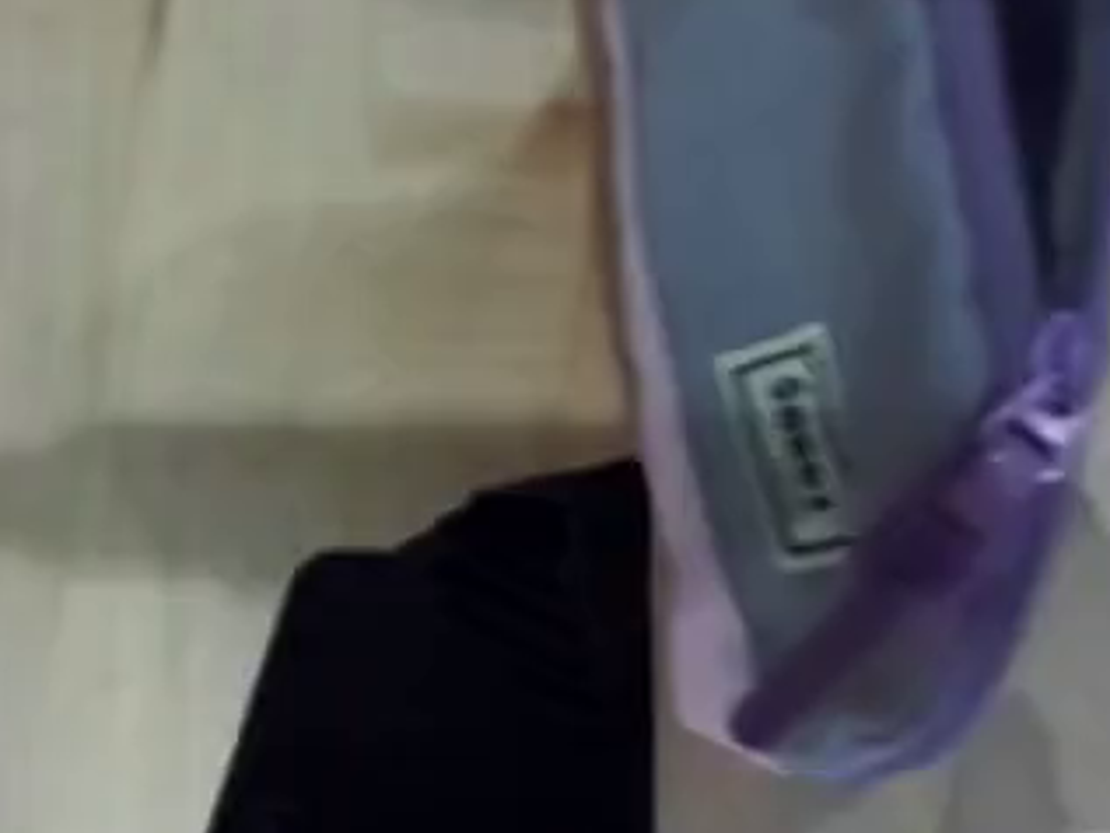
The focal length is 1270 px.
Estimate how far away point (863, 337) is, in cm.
19.4
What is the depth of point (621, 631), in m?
0.146
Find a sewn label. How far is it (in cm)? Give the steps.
Location: (779, 376)
Edges: (769, 340), (833, 562)
Span in the image = √((833 - 769)² + (562 - 340)²) = 231 px
True span ≈ 3.8 cm
Distance = focal length · true span / span in the image = 1270 · 3.8 / 231 = 20.9 cm
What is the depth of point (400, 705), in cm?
13.8
